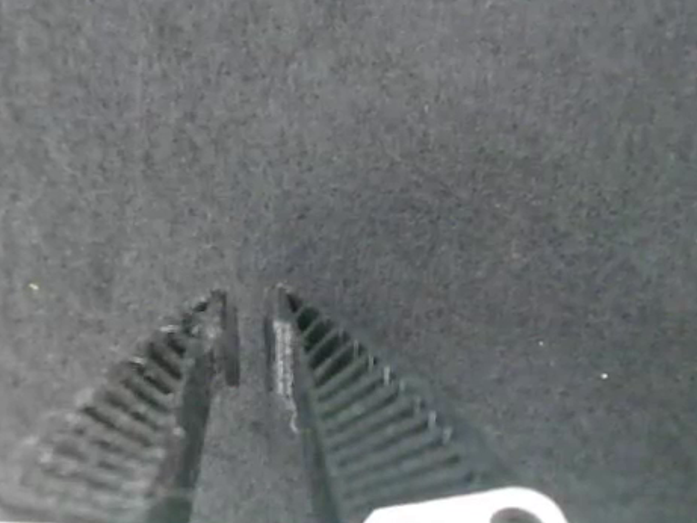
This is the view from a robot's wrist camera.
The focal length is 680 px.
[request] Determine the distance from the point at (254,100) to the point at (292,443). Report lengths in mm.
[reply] Around 69mm
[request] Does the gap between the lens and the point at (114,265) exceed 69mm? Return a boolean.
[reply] True
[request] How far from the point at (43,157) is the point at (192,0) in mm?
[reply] Around 41mm
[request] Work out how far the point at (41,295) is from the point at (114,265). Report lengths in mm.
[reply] Around 16mm
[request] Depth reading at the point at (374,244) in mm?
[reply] Around 135mm
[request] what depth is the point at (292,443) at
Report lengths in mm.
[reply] Around 142mm
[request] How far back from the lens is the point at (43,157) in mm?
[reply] Around 126mm
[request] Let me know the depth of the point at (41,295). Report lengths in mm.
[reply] Around 132mm
